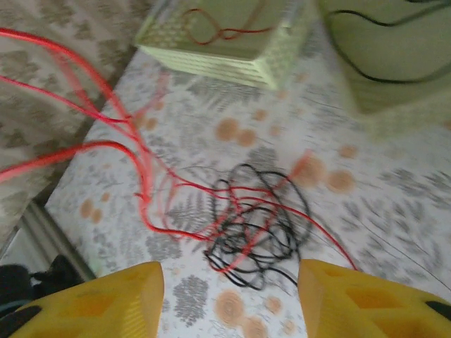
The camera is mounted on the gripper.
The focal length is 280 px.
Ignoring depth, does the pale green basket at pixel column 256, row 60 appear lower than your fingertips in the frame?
no
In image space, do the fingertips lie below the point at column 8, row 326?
no
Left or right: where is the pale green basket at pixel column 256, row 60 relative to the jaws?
right
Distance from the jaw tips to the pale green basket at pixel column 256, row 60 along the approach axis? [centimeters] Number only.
29.0
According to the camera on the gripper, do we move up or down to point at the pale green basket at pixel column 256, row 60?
up
